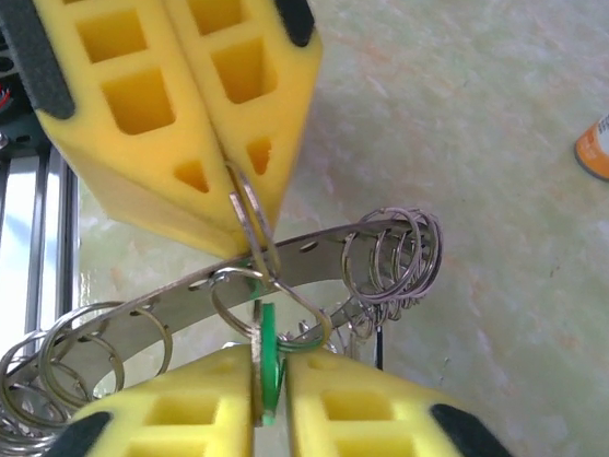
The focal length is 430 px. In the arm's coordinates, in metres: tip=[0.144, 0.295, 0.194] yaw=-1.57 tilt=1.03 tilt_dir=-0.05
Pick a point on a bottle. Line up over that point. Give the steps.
Bottle: at (593, 143)
Spot straight below the gripper: (270, 363)
Error right in the image: about 0.281 m
Error up in the image: about 0.202 m
Image right, in the arm's axes = (cos(yaw), sin(yaw)) = (cos(-1.57), sin(-1.57)) = (0.001, -1.000)
Image up, in the arm's axes = (-sin(yaw), cos(yaw)) = (1.000, 0.001)
Move = error right * image right + error up * image up = 0.281 * (0.001, -1.000) + 0.202 * (1.000, 0.001) = (0.202, -0.281) m
New position = tip + move = (0.144, 0.295) + (0.202, -0.281) = (0.346, 0.014) m
Length of the move = sqrt(0.202^2 + (-0.281)^2) = 0.346 m
Lined up before the move (within 0.02 m)? 0.346 >= 0.02, so no
